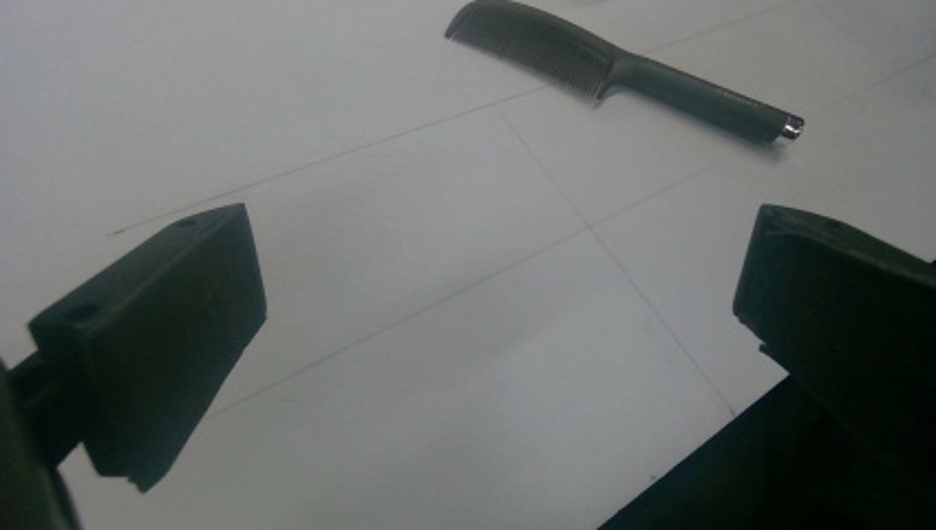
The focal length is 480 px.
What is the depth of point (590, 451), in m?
0.193
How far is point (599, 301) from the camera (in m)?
0.227
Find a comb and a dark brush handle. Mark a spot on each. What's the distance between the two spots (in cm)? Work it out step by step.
Comb: at (504, 27), depth ≈ 30.4 cm
Dark brush handle: at (745, 115), depth ≈ 27.9 cm
Difference across the image ≈ 15.3 cm
Depth difference = 30.4 − 27.9 = 2.5 cm
Distance = √(difference across the image² + depth difference²) = √(15.3² + 2.5²) = 15.5 cm
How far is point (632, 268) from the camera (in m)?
0.238
